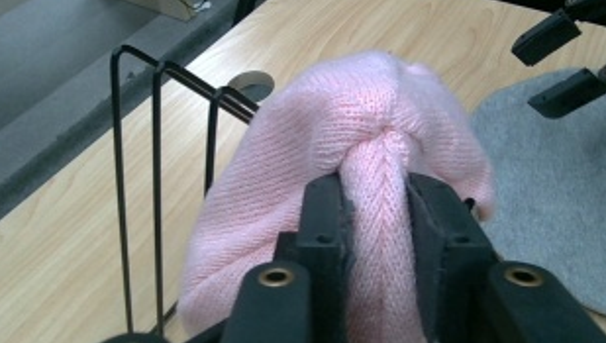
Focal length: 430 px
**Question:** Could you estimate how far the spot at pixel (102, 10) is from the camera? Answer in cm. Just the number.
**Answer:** 171.7

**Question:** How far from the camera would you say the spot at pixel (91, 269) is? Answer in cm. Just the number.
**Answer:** 32.8

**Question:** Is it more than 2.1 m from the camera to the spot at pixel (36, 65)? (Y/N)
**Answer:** N

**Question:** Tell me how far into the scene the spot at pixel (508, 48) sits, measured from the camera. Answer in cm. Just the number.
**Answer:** 42.2

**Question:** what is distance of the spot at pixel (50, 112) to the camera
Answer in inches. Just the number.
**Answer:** 54.3

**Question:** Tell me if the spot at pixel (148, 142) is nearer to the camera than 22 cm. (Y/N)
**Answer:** N

